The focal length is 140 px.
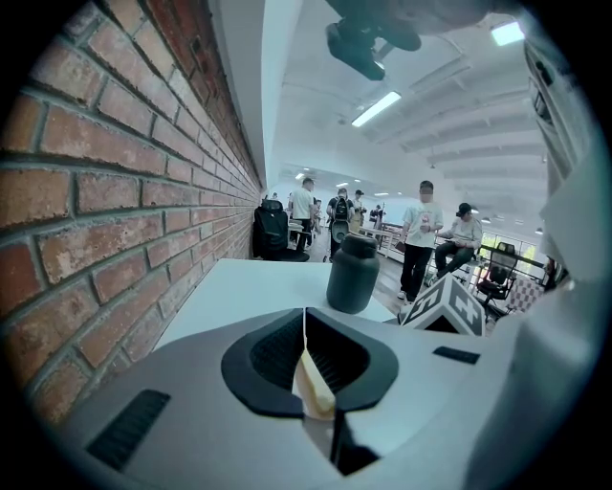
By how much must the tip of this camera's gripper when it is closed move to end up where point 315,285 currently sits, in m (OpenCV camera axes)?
(0.031, 0.108, 0.407)

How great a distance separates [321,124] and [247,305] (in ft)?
12.634

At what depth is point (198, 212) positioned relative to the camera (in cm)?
37.9

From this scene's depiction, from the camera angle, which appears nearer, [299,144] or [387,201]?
[299,144]

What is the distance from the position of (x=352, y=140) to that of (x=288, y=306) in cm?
407.8

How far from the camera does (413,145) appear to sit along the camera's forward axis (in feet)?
9.691

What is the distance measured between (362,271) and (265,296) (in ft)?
0.946

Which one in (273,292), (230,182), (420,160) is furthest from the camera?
(420,160)

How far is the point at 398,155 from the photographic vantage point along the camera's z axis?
131.77 inches

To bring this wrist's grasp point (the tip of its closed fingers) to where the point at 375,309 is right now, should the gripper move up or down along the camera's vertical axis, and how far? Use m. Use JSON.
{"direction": "down", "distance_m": 0.154}

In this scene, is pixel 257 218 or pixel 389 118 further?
pixel 389 118

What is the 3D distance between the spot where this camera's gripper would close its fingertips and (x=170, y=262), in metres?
0.339

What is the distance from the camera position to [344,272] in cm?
36.4

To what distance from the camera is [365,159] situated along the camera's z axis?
333.8 centimetres

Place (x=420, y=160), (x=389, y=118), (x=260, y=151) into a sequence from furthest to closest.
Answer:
(x=420, y=160)
(x=389, y=118)
(x=260, y=151)

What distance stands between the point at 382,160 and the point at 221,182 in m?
4.275

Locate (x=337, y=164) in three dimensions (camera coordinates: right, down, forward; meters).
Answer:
(0.818, -1.963, 3.316)

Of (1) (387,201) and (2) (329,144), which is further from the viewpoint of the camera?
(1) (387,201)

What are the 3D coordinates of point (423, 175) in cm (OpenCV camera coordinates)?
(382.4, -214.6, 361.9)

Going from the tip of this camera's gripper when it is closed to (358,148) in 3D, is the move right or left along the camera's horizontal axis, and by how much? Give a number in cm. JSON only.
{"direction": "right", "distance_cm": 137.4}

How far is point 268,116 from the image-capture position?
69.6 cm

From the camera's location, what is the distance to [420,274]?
158.8 cm

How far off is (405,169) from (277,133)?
3.736 metres

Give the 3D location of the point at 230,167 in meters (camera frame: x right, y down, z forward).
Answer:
(-0.378, -0.381, 0.645)

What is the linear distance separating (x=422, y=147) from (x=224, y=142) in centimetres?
480.8

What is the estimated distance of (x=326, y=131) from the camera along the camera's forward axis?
294.6 centimetres

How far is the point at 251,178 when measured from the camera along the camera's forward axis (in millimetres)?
1417
